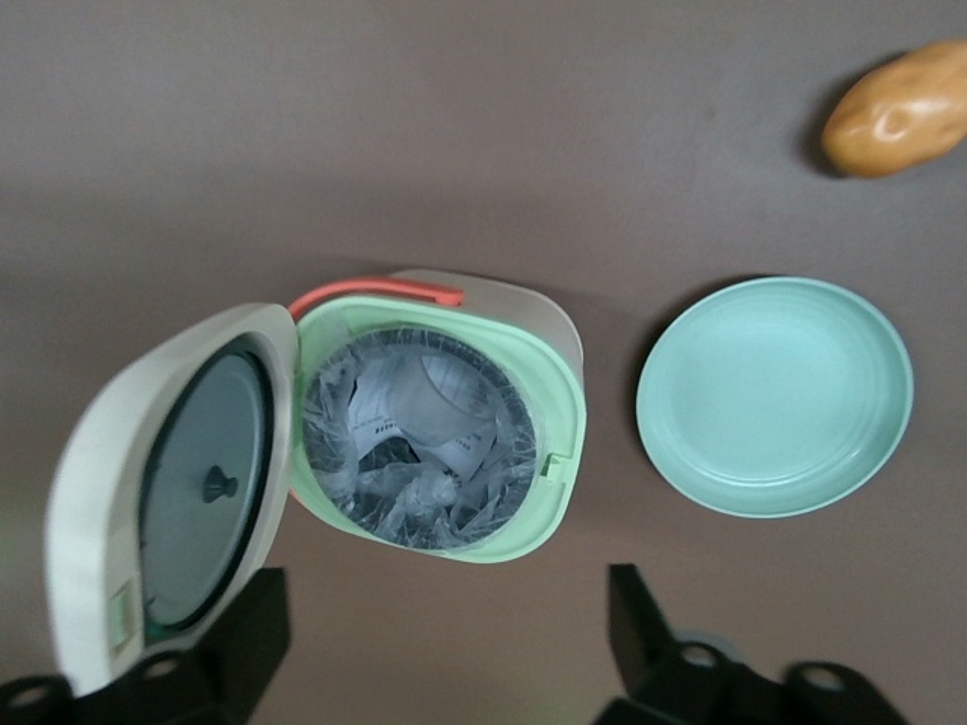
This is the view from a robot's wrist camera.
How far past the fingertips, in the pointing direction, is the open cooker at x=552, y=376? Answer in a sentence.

The forward offset of the open cooker at x=552, y=376 from the gripper's fingertips along the gripper's pointing direction is 6.6 inches.

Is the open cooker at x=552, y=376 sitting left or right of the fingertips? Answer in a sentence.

To center on the open cooker at x=552, y=376, the arm must translate right.

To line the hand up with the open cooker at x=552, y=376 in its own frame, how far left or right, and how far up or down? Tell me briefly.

Move 1.7 inches right and 1.0 inches up.

